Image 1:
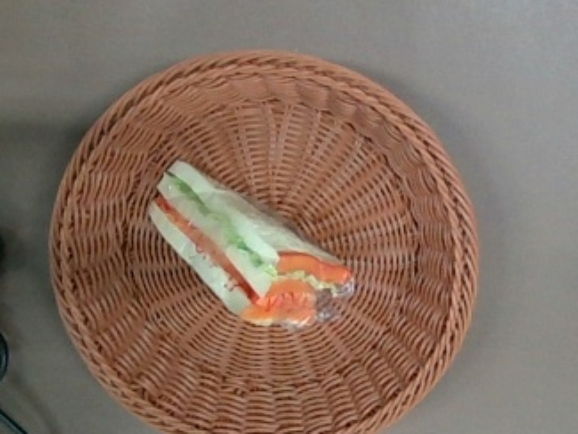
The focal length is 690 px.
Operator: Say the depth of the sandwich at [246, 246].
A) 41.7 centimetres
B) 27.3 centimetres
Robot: A)
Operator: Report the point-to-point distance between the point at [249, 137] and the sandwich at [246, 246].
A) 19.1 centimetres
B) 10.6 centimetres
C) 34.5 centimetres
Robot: B)
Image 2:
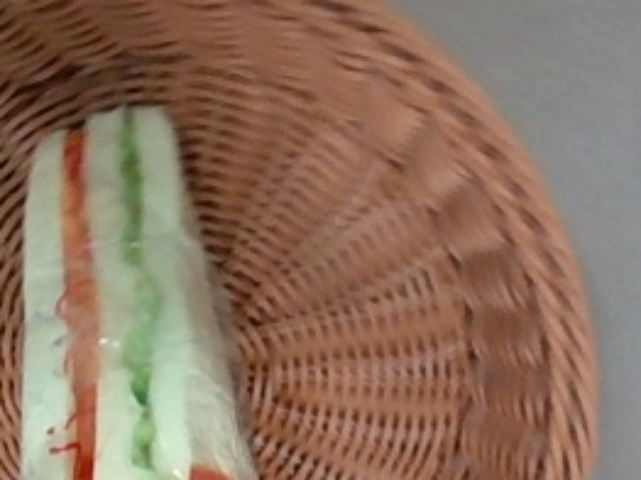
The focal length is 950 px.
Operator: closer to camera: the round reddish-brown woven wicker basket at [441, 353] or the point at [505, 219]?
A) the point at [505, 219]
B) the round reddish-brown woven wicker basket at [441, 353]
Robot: A)
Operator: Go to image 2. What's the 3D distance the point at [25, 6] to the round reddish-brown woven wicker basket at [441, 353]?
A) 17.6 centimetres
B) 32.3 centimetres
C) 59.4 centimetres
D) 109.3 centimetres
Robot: A)
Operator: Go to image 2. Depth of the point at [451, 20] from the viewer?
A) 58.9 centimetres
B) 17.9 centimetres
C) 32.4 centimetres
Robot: C)
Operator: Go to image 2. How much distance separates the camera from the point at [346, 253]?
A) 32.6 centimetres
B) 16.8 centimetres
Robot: A)
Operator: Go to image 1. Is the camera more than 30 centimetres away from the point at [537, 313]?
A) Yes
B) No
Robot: A)
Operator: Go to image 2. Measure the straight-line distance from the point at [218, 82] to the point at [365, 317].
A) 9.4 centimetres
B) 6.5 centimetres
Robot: A)
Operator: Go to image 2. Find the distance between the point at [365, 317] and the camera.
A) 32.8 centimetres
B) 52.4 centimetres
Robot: A)
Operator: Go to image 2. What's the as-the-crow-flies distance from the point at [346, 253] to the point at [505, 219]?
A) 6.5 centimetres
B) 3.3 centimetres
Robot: A)
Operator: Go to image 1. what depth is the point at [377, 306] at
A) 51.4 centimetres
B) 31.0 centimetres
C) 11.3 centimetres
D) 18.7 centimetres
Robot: A)
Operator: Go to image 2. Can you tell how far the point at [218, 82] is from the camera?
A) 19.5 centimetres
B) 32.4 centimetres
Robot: B)
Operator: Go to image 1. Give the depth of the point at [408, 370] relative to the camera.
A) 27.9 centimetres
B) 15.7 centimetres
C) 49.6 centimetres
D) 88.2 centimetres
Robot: C)
